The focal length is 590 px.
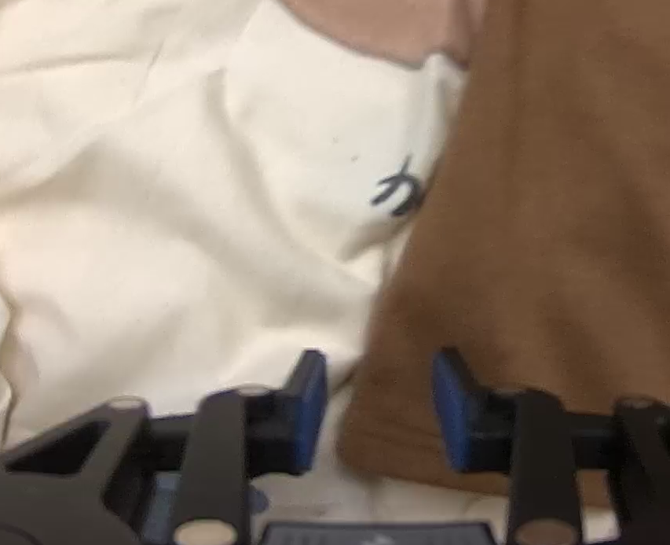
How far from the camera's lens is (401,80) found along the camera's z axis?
0.170 meters

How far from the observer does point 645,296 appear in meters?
0.168

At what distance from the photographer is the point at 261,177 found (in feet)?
0.560

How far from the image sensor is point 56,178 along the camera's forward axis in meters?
0.165

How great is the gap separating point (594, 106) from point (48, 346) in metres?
0.190

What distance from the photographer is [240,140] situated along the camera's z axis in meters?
0.170

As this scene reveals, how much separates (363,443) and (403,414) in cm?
1.5

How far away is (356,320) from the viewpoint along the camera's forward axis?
17.7cm

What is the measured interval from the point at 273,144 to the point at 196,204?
29 millimetres

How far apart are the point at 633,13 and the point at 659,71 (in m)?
0.022

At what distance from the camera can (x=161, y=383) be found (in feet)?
0.574

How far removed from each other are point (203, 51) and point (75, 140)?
0.049 m

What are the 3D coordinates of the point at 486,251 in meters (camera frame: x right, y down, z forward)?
(0.044, -0.006, 0.166)

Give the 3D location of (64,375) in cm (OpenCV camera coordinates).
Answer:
(-8.7, 3.4, 17.2)

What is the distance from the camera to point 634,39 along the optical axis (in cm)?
16.4

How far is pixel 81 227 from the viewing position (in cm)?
17.0

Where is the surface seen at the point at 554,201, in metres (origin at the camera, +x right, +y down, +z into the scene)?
(0.067, -0.021, 0.167)

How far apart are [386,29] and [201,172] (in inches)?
2.84
